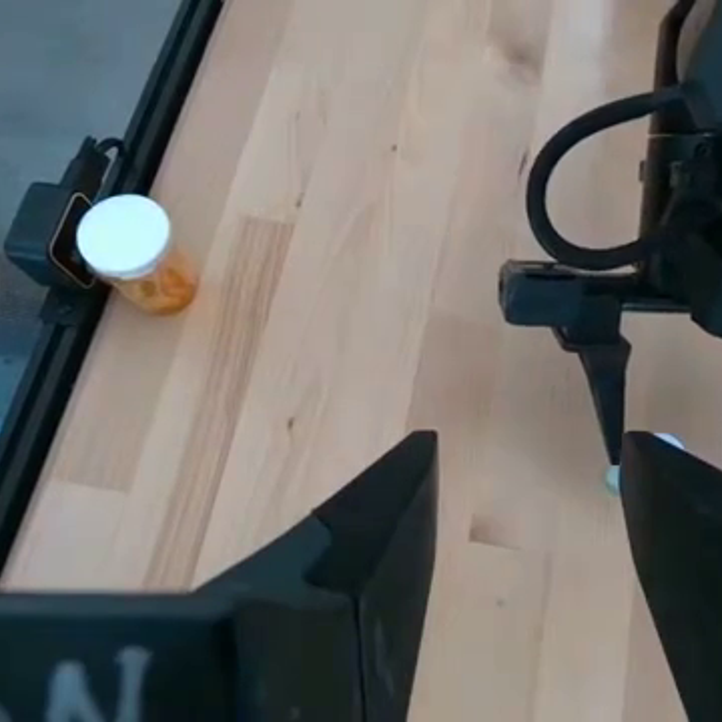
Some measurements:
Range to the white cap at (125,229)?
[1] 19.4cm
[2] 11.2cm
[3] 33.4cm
[3]
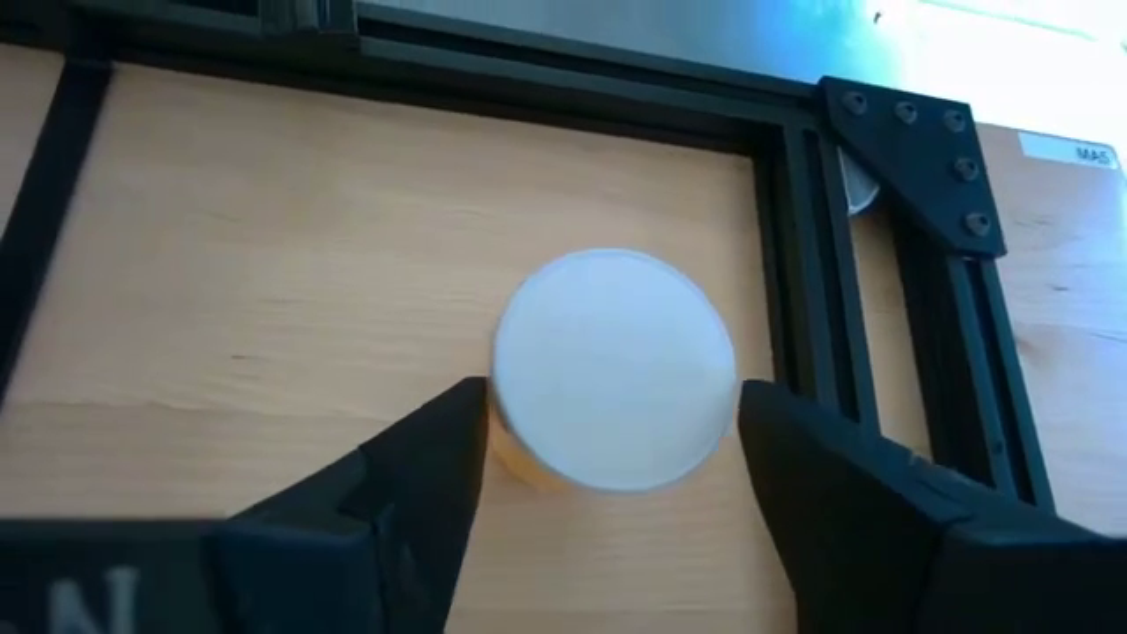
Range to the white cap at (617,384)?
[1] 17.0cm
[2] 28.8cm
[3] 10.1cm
[3]
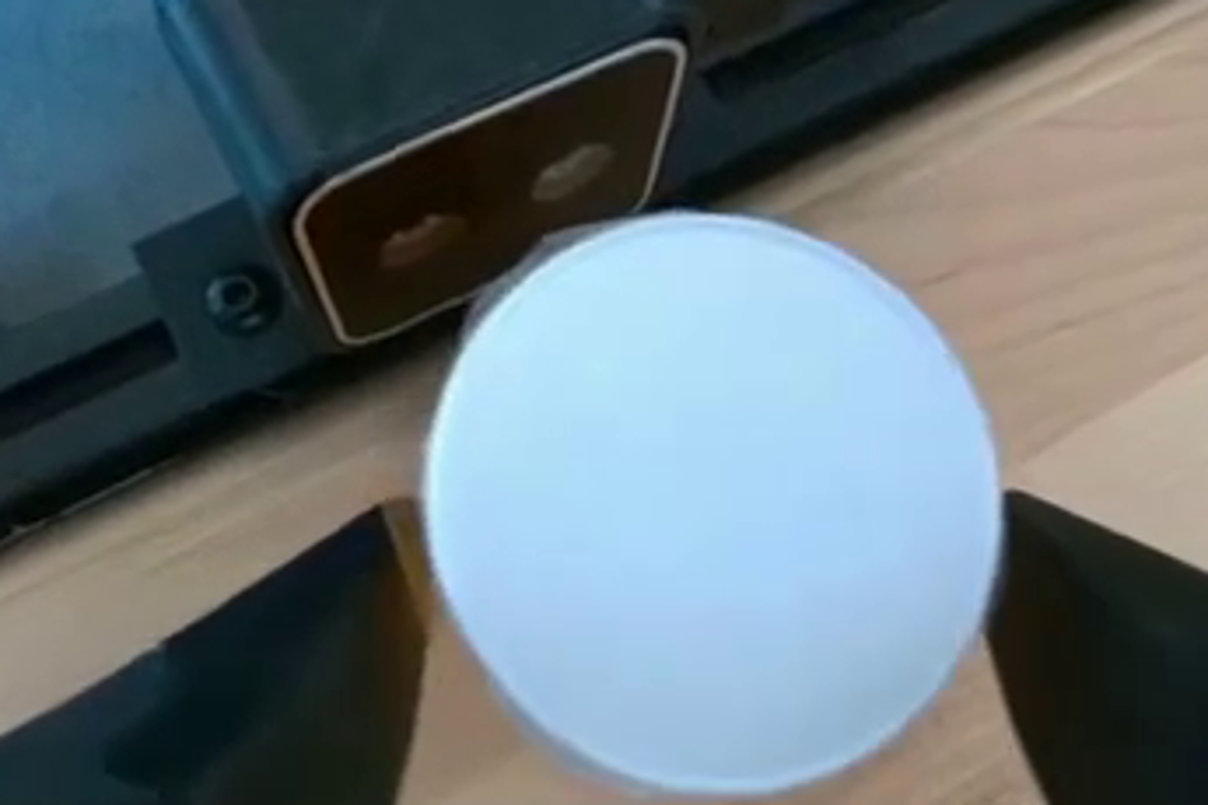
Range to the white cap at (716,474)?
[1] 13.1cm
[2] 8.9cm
[2]
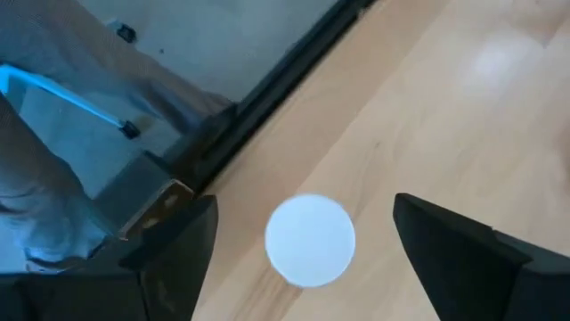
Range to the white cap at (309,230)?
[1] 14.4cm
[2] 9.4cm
[1]
